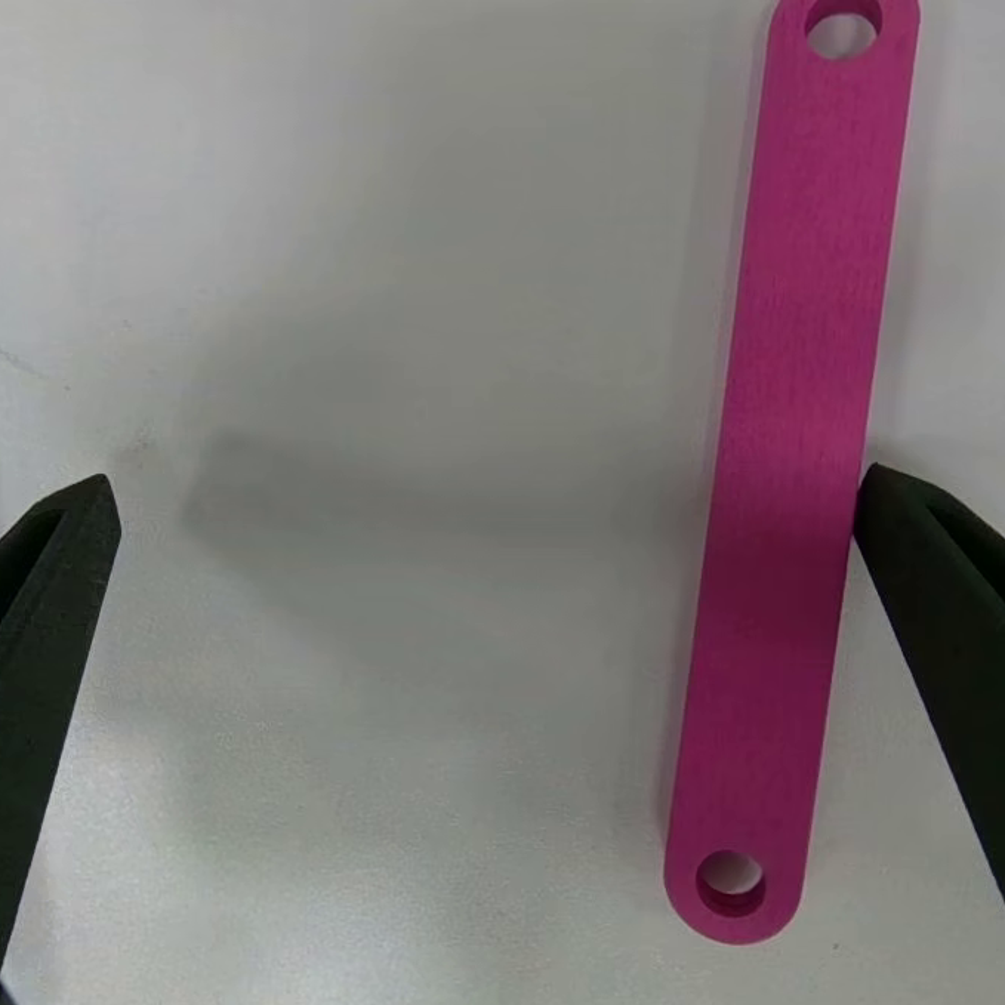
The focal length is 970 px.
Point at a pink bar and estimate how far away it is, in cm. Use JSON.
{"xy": [835, 101], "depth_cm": 12.0}
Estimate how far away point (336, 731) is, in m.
0.138
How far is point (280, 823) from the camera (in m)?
0.139
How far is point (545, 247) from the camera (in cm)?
13.4
